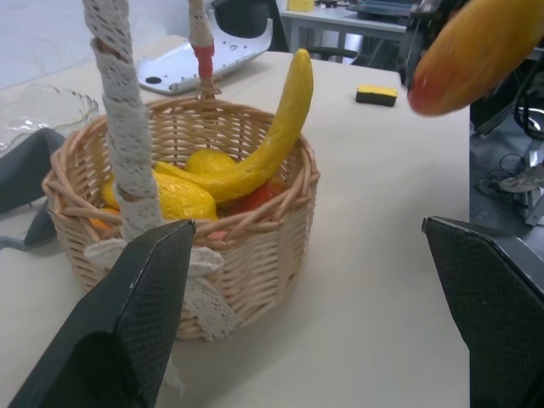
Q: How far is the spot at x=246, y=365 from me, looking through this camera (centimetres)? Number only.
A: 22.6
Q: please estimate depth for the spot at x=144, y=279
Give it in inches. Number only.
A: 2.6
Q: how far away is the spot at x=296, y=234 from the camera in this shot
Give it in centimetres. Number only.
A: 21.8
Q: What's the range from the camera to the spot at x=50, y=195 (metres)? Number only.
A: 0.201
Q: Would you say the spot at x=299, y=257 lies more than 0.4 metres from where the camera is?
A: no
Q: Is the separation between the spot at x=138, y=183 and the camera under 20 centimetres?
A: yes
